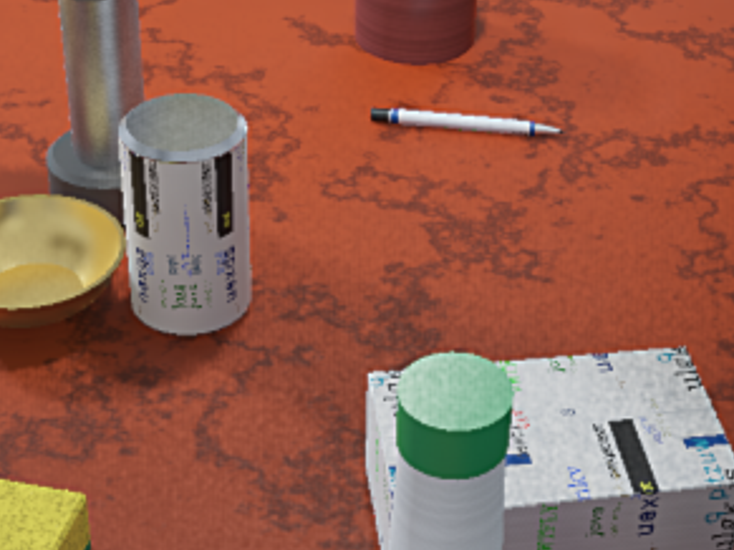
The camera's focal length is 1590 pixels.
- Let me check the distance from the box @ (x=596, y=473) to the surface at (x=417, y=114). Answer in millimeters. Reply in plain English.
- About 407 mm.
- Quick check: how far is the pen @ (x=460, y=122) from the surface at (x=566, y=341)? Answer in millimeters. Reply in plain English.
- Around 228 mm.
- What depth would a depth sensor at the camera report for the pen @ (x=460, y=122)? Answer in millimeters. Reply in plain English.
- It's roughly 1070 mm from the lens.
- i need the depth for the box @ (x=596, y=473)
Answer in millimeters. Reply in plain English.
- I'd estimate 726 mm.
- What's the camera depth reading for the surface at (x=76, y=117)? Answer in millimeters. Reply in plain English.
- 953 mm, roughly.
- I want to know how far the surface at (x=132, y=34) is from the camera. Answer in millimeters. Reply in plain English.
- It's 926 mm away.
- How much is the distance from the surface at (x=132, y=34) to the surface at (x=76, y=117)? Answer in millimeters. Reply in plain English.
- ~64 mm
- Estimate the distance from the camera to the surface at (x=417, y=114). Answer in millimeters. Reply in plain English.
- Its depth is about 1074 mm.
